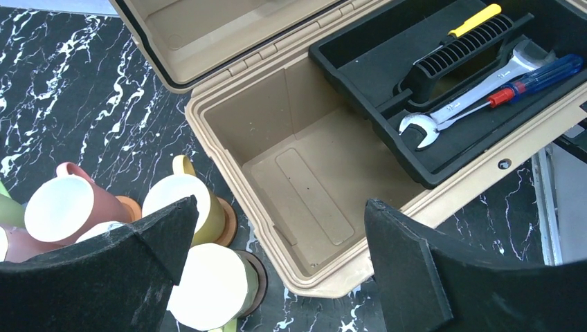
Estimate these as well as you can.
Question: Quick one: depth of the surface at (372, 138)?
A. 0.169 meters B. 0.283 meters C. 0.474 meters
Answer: C. 0.474 meters

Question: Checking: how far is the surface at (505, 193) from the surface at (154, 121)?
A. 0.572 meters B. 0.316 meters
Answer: A. 0.572 meters

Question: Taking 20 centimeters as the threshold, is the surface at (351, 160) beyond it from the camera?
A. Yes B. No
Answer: A. Yes

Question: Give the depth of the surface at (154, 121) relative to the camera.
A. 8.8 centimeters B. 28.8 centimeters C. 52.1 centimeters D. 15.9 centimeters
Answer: C. 52.1 centimeters

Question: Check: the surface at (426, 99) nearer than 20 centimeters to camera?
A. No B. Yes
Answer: A. No

